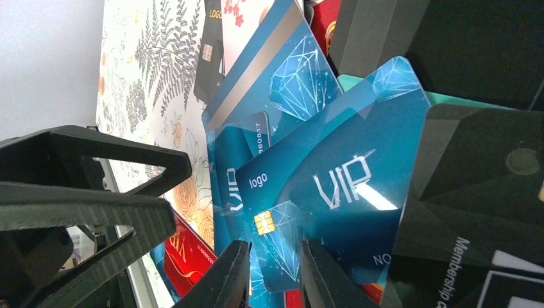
(1) In the OpenGL convention, where the camera looks down the negative z axis, which object has the more negative z value, the blue VIP credit card at <323, 185> or the black card at <467, 263>?
A: the blue VIP credit card B: the black card
Solution: A: the blue VIP credit card
(2) Zoomed in at the top of this image and scrolling down, which of the blue VIP credit card at <323, 185> or the black card at <467, 263> comes into view first?
A: the black card B: the blue VIP credit card
Solution: B: the blue VIP credit card
(3) To tow the black card at <467, 263> toward the nearer side edge of the picture, do you pull it right?
A: no B: yes
Solution: B: yes
(4) If I want to set a napkin beside the black card at <467, 263> on the side facing the blue VIP credit card at <323, 185>, which side of the black card at <467, 263> is that in the image, right or left?
A: right B: left
Solution: B: left
(5) Would the blue VIP credit card at <323, 185> need a longer hook than the red VIP card at <189, 258> to pull it in to the camera?
A: no B: yes
Solution: A: no
(6) If they were matching objects, which would take up more pixels in this wrist-camera shot, the red VIP card at <189, 258> or the black card at <467, 263>?
A: the black card B: the red VIP card
Solution: A: the black card
